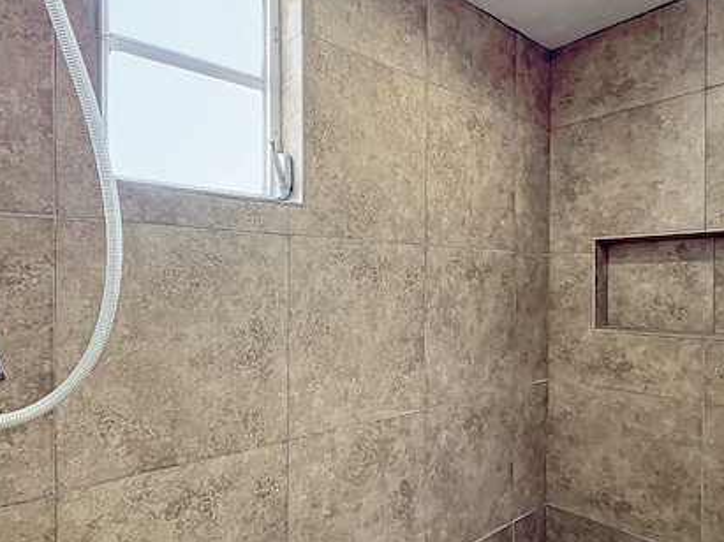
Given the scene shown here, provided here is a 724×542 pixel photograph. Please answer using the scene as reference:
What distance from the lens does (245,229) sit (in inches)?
45.3

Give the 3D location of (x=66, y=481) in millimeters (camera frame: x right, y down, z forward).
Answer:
(-567, 403, 869)

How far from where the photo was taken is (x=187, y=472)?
1.03 m

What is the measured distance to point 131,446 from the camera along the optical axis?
0.95m

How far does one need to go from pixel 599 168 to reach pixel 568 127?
0.22 metres

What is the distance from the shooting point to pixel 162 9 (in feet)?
3.79

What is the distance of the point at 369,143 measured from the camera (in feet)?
4.69

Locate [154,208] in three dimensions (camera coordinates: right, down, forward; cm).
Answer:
(-44, -13, 101)

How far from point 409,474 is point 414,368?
32 centimetres

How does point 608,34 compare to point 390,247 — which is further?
point 608,34

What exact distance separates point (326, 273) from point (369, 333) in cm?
23

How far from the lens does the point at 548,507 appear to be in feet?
6.62

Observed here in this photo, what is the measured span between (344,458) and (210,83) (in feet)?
3.45

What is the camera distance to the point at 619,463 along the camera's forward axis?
1.86 metres

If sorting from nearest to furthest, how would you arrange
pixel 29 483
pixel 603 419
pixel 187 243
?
1. pixel 29 483
2. pixel 187 243
3. pixel 603 419

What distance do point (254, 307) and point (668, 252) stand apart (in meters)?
1.55

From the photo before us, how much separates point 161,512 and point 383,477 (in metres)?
0.66

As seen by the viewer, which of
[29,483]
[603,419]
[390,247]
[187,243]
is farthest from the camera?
[603,419]

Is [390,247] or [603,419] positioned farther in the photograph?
[603,419]

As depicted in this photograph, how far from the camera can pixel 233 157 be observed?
1.28 metres

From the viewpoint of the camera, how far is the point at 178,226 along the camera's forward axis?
104cm

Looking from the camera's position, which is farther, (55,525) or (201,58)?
(201,58)

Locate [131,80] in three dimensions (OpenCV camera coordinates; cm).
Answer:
(-53, -43, 109)
